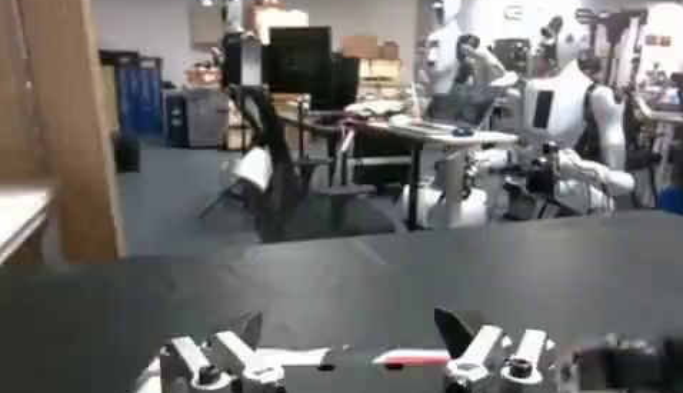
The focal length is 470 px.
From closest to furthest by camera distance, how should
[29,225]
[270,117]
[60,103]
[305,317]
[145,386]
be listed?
[145,386] < [305,317] < [29,225] < [60,103] < [270,117]

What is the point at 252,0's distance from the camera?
6.179m

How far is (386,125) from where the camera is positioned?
2.216 m

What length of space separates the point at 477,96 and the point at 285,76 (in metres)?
1.041

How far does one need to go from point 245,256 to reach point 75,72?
68.1 cm

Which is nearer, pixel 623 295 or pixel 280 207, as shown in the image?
pixel 623 295

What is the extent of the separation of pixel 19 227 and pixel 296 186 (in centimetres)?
107.6

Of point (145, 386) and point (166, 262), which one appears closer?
point (145, 386)

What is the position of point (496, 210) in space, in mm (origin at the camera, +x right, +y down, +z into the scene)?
(1016, 96, 3118)

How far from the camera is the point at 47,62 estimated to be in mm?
1092

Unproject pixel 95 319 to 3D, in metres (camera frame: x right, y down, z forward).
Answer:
(-0.254, 0.127, 0.474)

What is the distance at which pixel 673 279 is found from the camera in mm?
557

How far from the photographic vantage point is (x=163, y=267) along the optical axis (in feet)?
1.960

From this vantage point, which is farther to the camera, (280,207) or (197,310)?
(280,207)

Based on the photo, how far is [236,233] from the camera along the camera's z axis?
3022 mm

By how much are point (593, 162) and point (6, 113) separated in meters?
1.949

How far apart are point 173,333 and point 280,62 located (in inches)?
89.08

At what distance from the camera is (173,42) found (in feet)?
20.160

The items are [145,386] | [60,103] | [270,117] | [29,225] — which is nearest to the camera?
[145,386]

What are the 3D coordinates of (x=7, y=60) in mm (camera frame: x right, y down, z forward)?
(-834, -339, 1153)

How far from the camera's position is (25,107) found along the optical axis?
1.181m

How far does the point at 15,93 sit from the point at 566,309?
4.321 ft

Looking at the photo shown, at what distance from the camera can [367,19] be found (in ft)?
20.806
